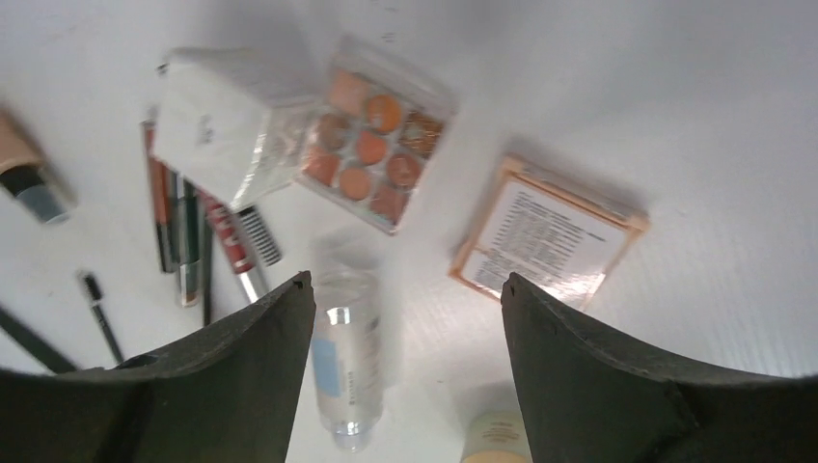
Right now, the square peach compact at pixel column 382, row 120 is 9 cm from the gripper tips.
